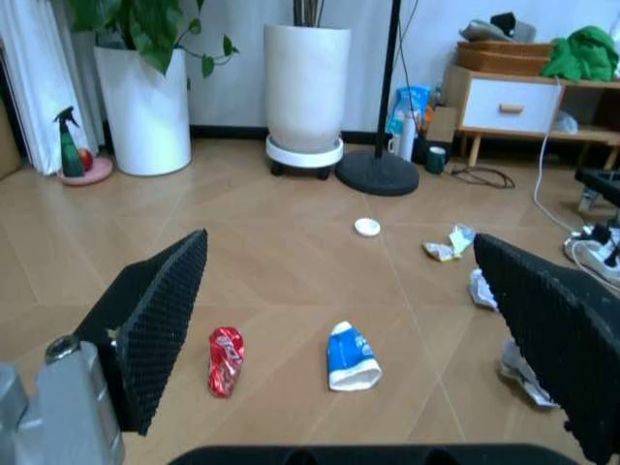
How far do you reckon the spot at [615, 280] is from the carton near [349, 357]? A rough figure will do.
1.0 m.
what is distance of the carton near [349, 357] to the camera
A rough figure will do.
0.7 m.
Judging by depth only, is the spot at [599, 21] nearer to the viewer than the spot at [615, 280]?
No.
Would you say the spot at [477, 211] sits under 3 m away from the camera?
Yes.
